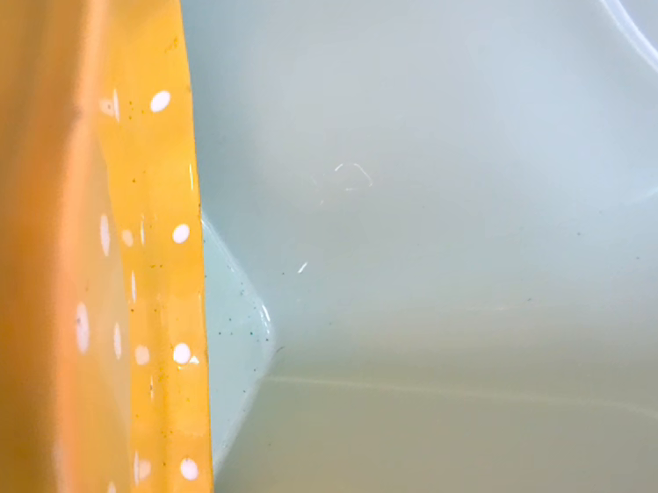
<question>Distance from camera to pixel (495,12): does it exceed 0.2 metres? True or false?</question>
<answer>false</answer>
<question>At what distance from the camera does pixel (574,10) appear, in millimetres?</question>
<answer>Depth: 168 millimetres.</answer>
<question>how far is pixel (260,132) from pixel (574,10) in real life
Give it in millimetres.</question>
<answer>That's roughly 88 millimetres.</answer>
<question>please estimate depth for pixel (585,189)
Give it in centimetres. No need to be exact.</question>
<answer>The camera is 19 centimetres from pixel (585,189).</answer>
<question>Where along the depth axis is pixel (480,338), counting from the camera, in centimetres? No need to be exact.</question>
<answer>It's about 22 centimetres away.</answer>
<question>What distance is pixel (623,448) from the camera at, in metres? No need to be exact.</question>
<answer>Looks like 0.19 metres.</answer>
